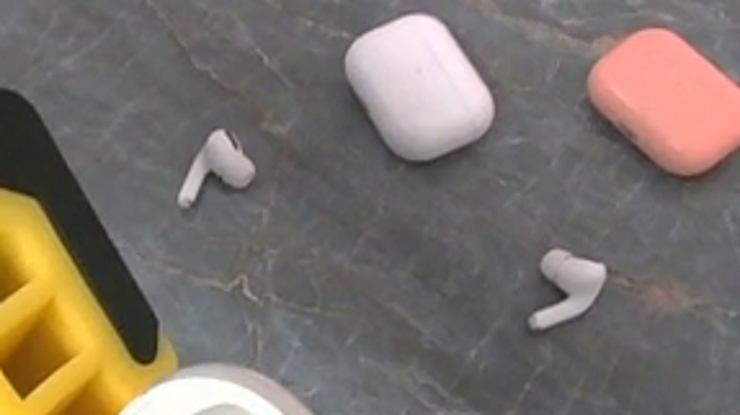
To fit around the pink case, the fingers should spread 0.058 m.
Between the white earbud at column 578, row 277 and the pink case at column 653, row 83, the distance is 0.084 m.
